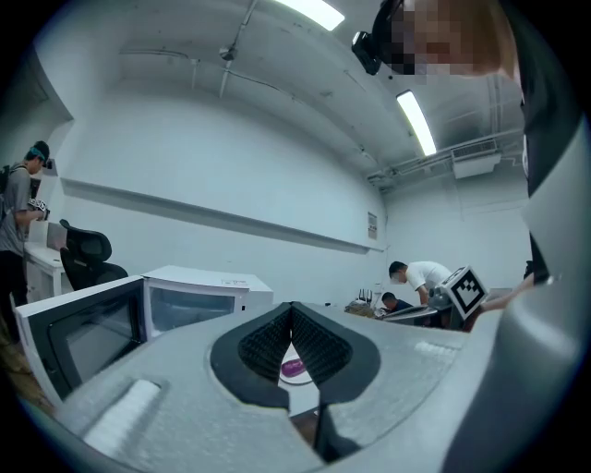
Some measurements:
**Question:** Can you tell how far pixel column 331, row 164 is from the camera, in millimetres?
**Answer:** 2229

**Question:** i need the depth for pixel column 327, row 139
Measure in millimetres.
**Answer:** 2097

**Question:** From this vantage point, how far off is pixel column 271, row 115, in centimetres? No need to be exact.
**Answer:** 170

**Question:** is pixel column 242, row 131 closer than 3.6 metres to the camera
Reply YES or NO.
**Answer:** YES

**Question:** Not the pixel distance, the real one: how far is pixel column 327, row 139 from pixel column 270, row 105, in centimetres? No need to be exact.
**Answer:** 108

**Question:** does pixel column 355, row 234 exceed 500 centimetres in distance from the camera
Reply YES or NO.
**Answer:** NO

